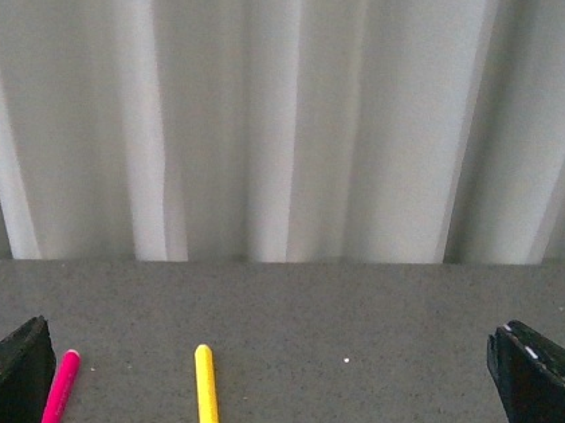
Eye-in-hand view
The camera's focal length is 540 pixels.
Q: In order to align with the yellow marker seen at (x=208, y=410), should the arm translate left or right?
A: left
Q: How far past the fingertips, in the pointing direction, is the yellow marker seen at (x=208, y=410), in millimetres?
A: approx. 222 mm
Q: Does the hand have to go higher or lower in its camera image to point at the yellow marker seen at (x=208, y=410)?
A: down
